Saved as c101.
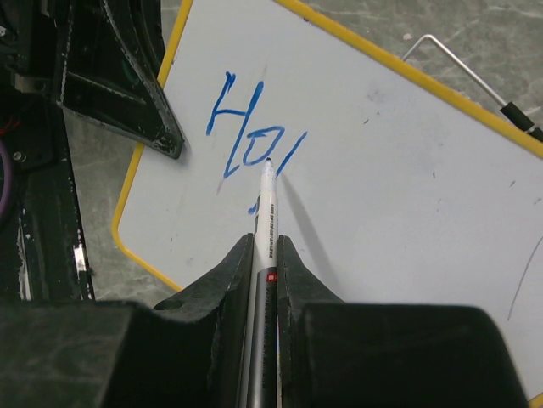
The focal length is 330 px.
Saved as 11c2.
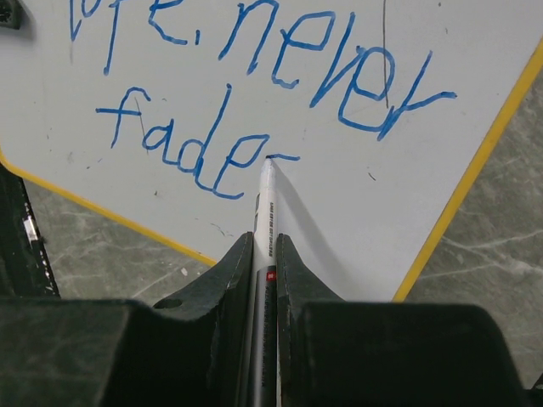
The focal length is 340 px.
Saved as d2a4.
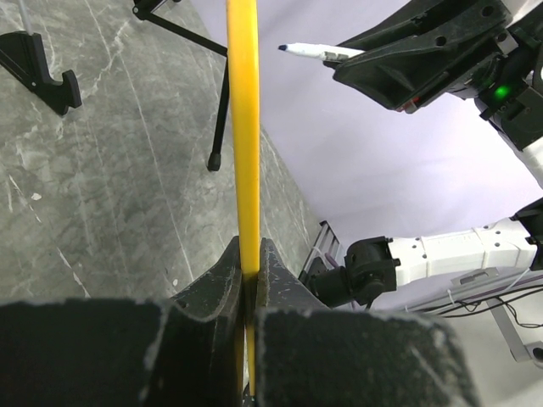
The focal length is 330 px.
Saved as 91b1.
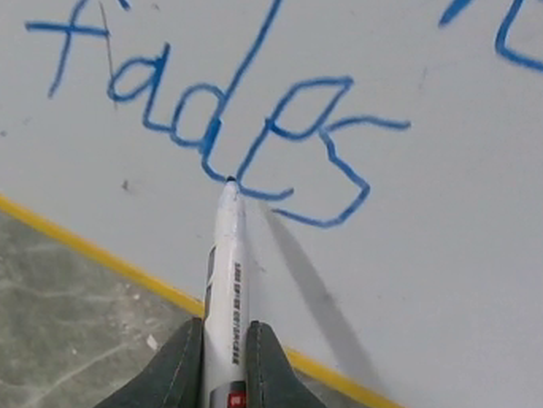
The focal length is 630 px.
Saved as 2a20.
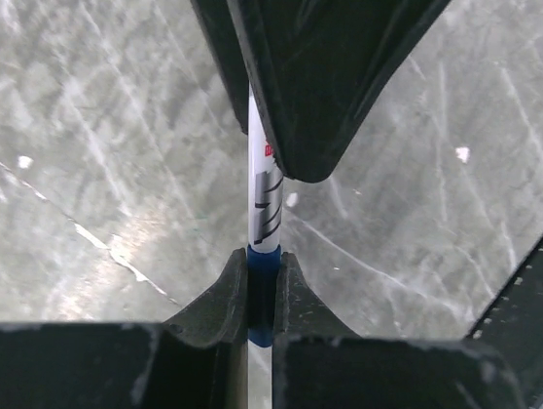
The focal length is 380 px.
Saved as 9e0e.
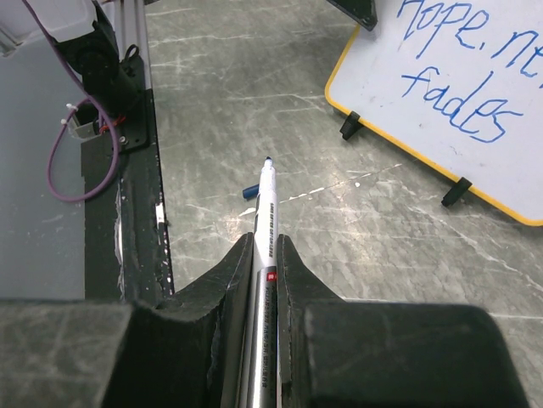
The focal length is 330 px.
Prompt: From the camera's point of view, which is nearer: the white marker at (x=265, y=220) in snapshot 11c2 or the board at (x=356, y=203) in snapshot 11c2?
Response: The white marker.

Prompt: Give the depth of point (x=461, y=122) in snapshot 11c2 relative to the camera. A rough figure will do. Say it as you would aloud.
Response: Fifteen centimetres.

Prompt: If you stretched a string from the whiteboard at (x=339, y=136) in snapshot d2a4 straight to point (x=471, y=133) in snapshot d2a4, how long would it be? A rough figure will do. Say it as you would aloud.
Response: Twenty-eight centimetres.

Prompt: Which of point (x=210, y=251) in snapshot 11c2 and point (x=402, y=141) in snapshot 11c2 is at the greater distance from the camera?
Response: Point (x=210, y=251) in snapshot 11c2.

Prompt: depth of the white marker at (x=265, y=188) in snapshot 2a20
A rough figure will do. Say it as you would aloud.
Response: Eleven centimetres.

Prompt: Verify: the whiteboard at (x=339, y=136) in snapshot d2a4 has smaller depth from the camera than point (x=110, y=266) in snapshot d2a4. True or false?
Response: False.

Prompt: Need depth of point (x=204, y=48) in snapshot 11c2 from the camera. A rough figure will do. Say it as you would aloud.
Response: Seventeen centimetres.

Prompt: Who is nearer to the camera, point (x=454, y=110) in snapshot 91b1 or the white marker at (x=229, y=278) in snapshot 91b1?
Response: The white marker at (x=229, y=278) in snapshot 91b1.

